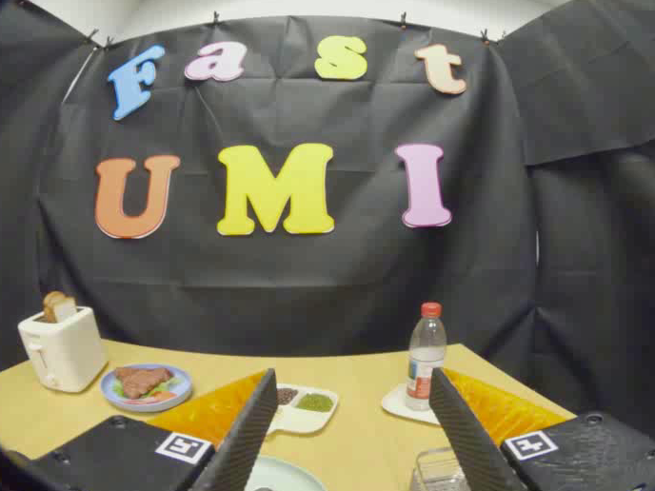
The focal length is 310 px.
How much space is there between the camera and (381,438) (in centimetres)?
38.4

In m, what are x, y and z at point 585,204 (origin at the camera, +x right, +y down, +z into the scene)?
(0.787, -0.144, 0.690)

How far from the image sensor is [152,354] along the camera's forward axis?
2.249 feet

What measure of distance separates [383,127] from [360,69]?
1.014ft

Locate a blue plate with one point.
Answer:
[109,388]

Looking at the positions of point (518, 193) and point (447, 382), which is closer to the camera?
point (447, 382)

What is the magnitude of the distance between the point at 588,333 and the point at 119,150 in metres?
1.699

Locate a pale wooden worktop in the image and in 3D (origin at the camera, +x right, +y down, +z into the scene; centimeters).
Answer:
(363, 451), at (4.1, 35.1, 35.1)

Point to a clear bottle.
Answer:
[427, 357]

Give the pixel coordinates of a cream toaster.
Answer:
(62, 348)

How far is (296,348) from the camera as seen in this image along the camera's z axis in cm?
88.5

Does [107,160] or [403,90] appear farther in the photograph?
[403,90]

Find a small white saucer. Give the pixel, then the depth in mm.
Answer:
(396, 405), 473 mm

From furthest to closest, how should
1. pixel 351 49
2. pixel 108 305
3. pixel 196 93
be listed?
pixel 351 49 → pixel 196 93 → pixel 108 305

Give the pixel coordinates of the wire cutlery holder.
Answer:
(437, 488)

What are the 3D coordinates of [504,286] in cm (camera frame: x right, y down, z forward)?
(59.6, 16.7, 91.5)

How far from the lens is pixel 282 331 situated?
88.5 centimetres

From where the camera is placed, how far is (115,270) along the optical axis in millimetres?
822

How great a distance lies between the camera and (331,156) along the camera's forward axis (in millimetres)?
945

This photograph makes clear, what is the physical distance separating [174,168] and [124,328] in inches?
24.43

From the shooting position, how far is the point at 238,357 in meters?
0.739

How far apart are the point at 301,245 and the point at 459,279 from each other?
0.531m

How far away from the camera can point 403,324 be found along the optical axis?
0.930 m
